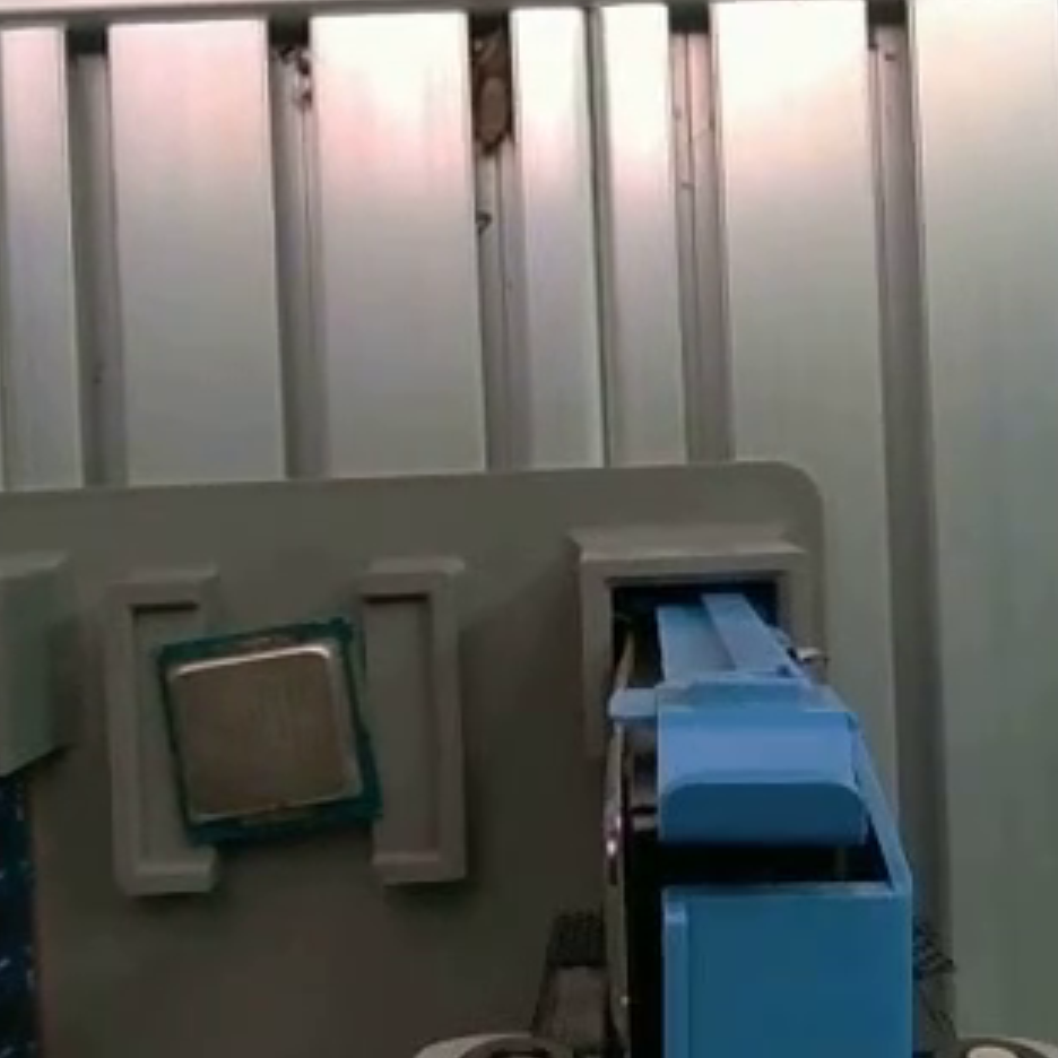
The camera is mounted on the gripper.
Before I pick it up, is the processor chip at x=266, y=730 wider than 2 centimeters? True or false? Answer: True
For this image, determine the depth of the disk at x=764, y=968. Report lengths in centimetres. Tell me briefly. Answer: The distance from the camera to the disk at x=764, y=968 is 11.0 centimeters.
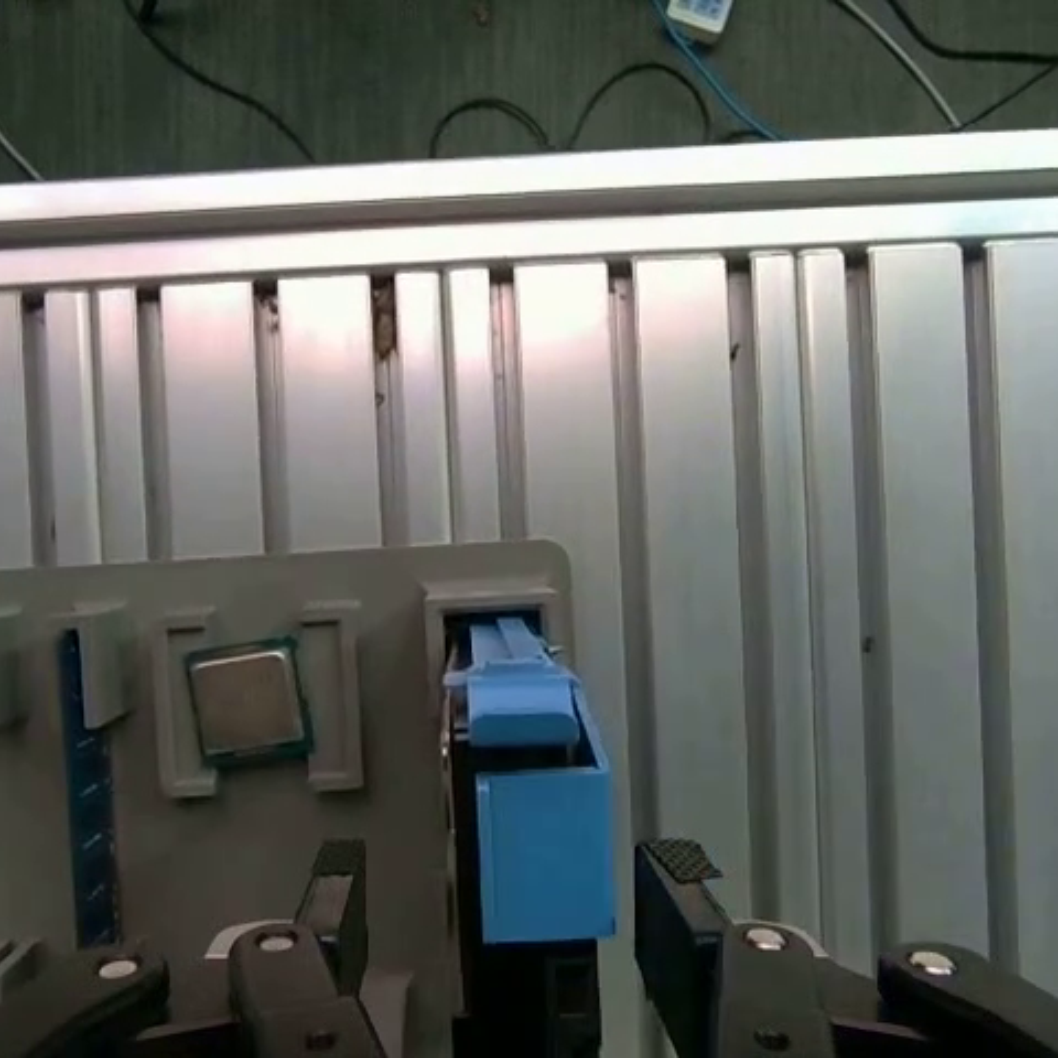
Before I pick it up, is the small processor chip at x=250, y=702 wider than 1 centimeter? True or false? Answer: True
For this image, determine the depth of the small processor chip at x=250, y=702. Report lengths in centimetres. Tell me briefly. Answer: The distance from the camera to the small processor chip at x=250, y=702 is 27.5 centimeters.
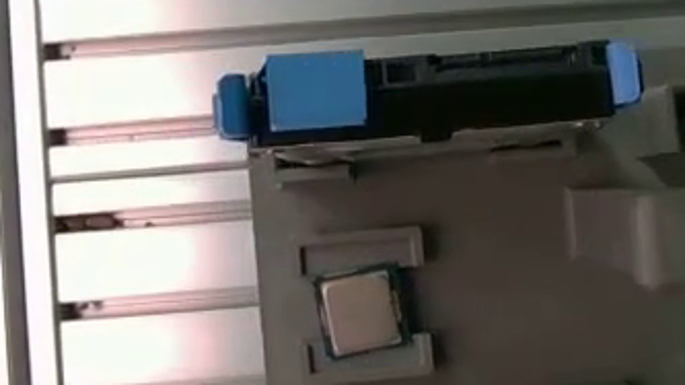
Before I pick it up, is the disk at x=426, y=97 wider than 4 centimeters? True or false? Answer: False
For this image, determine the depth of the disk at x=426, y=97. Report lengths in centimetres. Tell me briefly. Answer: The distance from the camera to the disk at x=426, y=97 is 22.3 centimeters.
